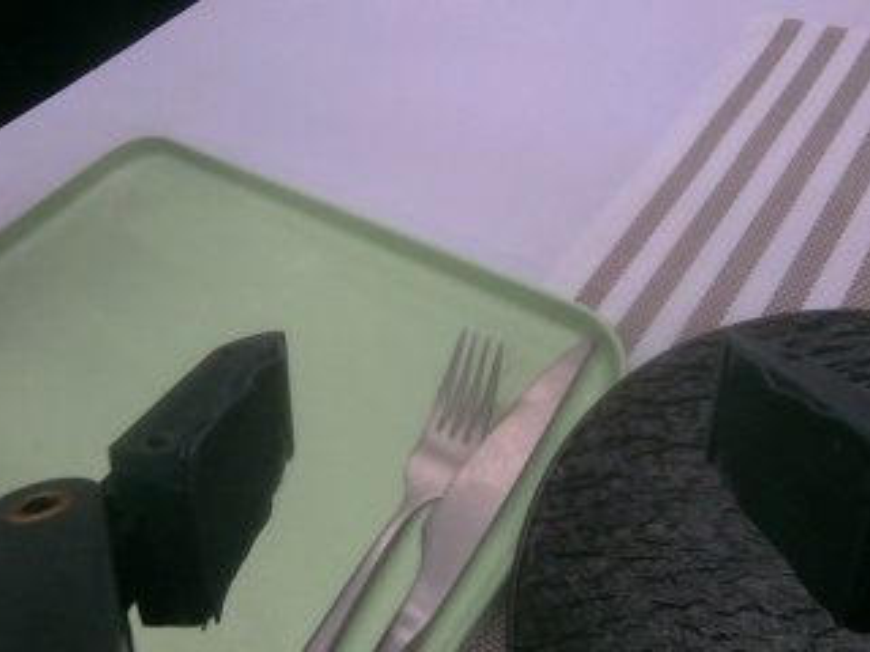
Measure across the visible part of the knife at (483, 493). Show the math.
Physical span ≈ 1.8 cm
Opposite edges: (458, 478), (502, 504)
Span in the image = √((502 − 458)² + (504 − 478)²) = 51 px
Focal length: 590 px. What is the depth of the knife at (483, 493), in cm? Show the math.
Distance from the camera = focal length × physical span / span in the image = 590 × 1.8 / 51 = 20.8 cm
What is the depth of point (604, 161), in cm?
30.6
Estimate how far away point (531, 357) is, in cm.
23.9
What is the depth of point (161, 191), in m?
0.370
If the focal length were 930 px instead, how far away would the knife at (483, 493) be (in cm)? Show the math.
Distance from the camera = focal length × physical span / span in the image = 930 × 1.8 / 51 = 32.8 cm
